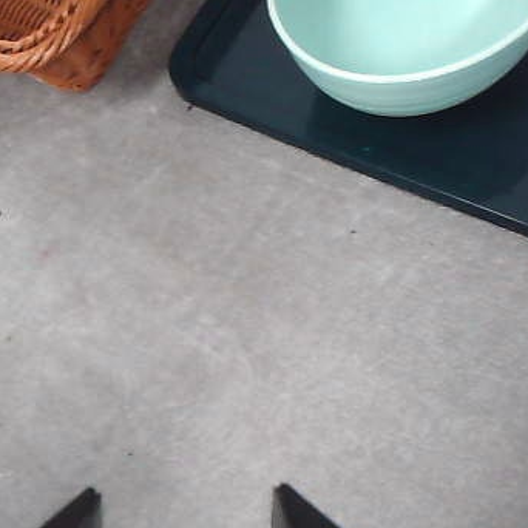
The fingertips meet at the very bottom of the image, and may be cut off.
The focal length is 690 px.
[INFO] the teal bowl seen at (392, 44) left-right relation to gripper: right
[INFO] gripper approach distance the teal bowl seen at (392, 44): 261 mm
